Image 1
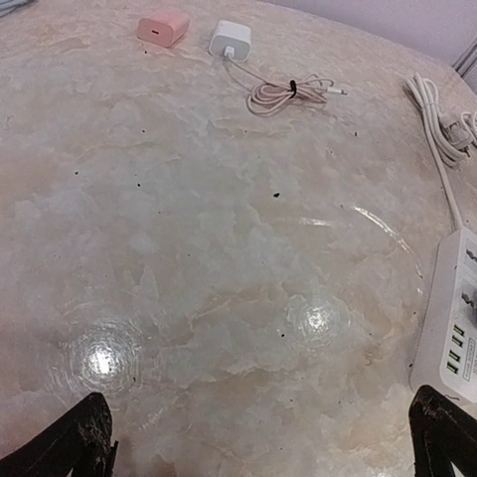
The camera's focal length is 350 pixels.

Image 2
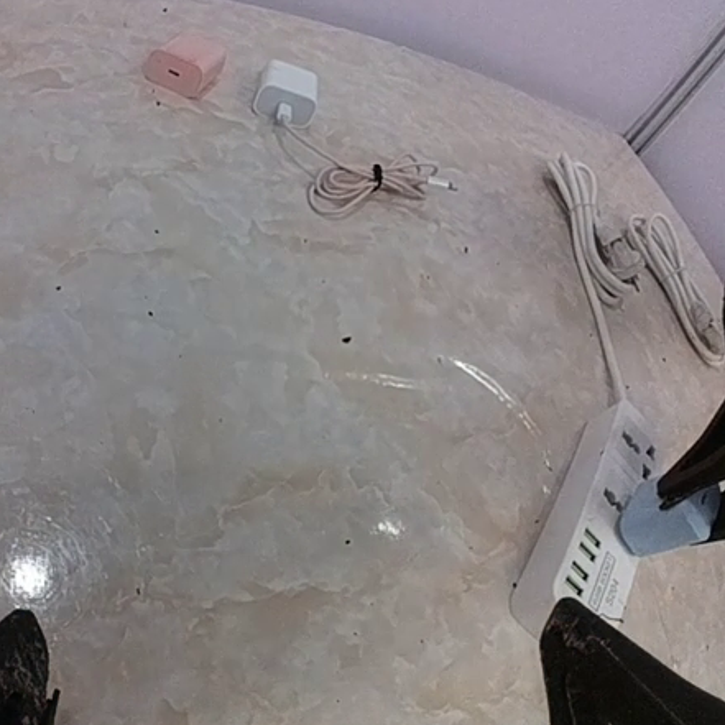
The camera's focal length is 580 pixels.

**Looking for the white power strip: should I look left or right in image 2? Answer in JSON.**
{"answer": "right"}

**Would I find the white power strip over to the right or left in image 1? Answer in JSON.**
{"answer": "right"}

